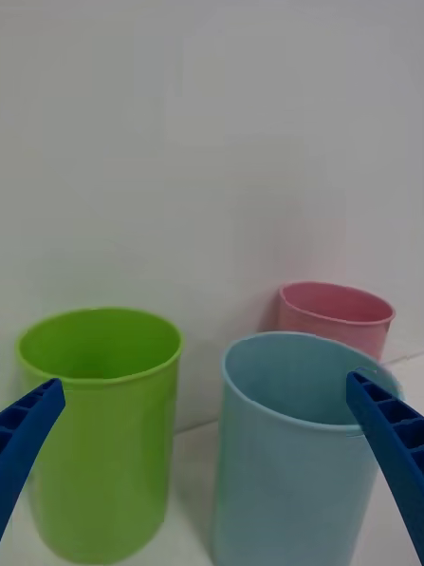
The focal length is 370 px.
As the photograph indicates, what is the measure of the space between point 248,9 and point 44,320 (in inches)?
16.90

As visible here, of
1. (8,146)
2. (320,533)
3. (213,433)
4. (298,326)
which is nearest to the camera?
(320,533)

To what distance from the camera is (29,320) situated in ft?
1.367

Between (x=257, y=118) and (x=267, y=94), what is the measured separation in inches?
1.30

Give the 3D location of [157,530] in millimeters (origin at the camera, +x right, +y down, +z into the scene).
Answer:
(-62, 283, 423)

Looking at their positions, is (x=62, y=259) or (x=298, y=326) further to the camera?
(x=298, y=326)

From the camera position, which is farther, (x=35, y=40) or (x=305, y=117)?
(x=305, y=117)

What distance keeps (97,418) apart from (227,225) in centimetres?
29.6

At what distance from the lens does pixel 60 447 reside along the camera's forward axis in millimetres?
335

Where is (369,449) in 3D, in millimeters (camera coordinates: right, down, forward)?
(125, 132, 296)

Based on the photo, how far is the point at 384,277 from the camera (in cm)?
72.1

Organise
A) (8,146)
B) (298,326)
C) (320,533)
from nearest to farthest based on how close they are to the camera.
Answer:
(320,533), (8,146), (298,326)

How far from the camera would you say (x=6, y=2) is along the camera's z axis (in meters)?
0.325

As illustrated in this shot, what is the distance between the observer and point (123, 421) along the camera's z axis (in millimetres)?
334

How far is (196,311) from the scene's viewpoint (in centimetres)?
52.8

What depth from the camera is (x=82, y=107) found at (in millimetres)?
378

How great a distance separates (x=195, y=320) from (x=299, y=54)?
1.252ft

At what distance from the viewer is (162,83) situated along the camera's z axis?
41.1 centimetres

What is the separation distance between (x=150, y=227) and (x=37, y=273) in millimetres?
138

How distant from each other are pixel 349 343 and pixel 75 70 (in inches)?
17.41

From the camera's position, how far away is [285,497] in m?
0.306

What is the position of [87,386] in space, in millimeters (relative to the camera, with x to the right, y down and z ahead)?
(-104, 86, 309)

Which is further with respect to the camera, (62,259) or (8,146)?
(62,259)
